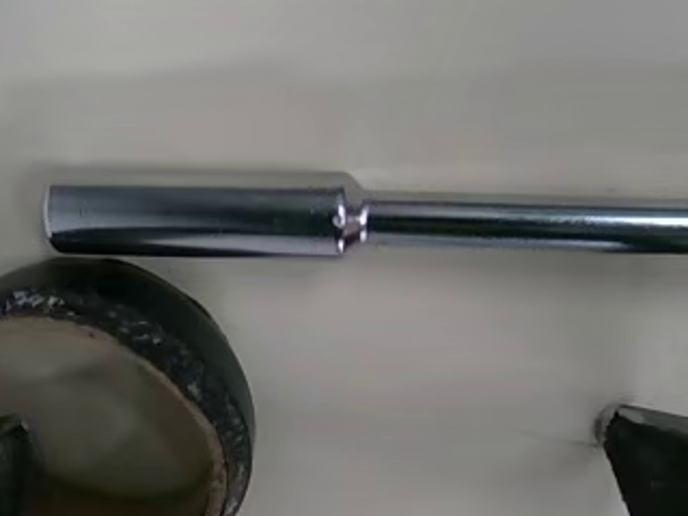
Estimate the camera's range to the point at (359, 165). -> 90 mm
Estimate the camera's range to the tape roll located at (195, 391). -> 83 mm
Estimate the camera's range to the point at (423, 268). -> 94 mm
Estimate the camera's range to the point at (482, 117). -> 89 mm
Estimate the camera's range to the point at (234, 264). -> 94 mm
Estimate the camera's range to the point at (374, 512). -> 107 mm
